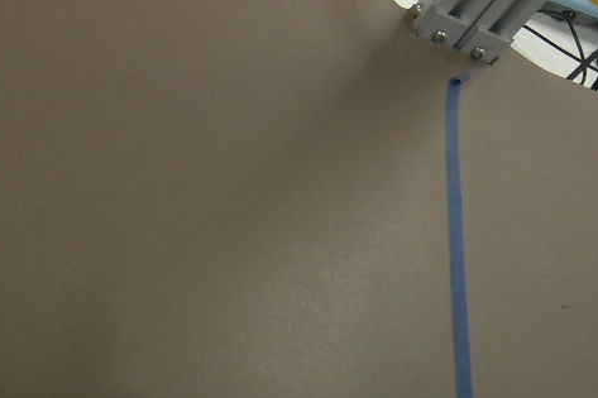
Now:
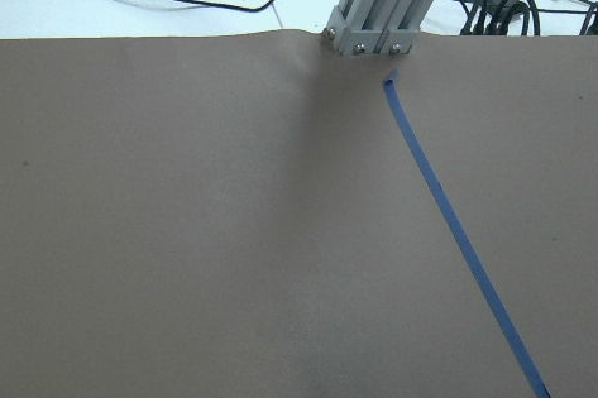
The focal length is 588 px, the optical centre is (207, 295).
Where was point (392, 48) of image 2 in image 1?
[475, 50]
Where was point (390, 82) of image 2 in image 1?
[457, 82]
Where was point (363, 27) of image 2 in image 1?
[451, 12]
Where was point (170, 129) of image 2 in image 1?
[199, 27]
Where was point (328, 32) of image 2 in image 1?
[414, 9]
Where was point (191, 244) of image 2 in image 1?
[160, 139]
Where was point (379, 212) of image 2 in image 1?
[380, 197]
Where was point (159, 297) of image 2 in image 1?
[98, 172]
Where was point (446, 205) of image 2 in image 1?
[458, 222]
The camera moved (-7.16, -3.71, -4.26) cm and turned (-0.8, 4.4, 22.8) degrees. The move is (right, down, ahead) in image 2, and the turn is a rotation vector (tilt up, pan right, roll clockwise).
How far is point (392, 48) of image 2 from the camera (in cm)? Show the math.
In image 1: (475, 50)
Lens distortion: small
Without the rotation = (475, 50) rotated by (0.8, -4.4, -22.8) degrees = (311, -28)
Parallax in x = 311 - 392 = -81 px
Pixels from centre = 311 - 207 = 104 px
Depth = (focal length * move right - pixels from centre * move ahead) / parallax = (588 * (-7.16) - 104 * (-4.26)) / (-81) = (-4210.08 - (-443.04)) / (-81) = -3767.04 / (-81) = 46.5 cm
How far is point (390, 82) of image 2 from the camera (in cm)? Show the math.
In image 1: (457, 82)
Lens distortion: small
Without the rotation = (457, 82) rotated by (0.8, -4.4, -22.8) degrees = (307, 8)
Parallax in x = 307 - 390 = -83 px
Pixels from centre = 307 - 207 = 100 px
Depth = (focal length * move right - pixels from centre * move ahead) / parallax = (588 * (-7.16) - 100 * (-4.26)) / (-83) = (-4210.08 - (-426)) / (-83) = -3784.08 / (-83) = 45.6 cm
